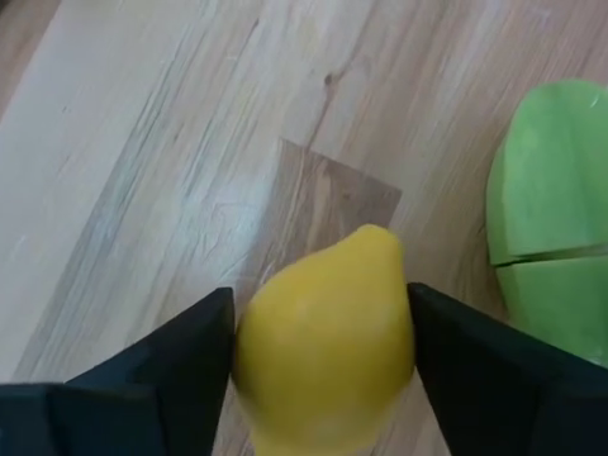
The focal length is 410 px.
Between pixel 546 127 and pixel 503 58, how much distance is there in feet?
0.14

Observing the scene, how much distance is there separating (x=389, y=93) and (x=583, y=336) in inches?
3.34

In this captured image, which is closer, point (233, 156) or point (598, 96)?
point (598, 96)

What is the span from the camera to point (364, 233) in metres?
0.11

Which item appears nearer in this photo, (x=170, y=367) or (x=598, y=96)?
(x=170, y=367)

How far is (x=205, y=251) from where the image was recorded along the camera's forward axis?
0.13 m

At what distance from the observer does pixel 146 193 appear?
13.0cm

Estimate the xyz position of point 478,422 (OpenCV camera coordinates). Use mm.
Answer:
(31, 35, 75)

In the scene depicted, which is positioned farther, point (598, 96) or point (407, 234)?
point (407, 234)

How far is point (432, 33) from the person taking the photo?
13.4 centimetres

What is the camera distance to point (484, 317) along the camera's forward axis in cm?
8.5

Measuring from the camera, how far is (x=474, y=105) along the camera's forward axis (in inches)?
5.19

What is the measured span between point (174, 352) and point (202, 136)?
82 millimetres

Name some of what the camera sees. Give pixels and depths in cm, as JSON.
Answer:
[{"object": "small yellow lemon", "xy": [326, 342], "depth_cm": 9.0}]

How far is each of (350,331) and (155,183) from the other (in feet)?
0.26

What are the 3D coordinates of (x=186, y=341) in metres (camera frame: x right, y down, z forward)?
(-0.021, 0.020, 0.071)

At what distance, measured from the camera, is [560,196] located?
0.317 ft

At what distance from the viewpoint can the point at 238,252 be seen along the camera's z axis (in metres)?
0.13
